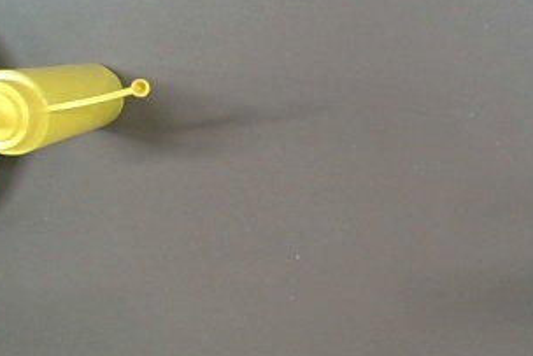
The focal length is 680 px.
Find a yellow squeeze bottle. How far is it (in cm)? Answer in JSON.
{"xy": [23, 109], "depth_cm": 37.1}
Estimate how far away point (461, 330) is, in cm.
53.8
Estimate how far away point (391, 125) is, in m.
0.507
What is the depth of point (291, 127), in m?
0.509
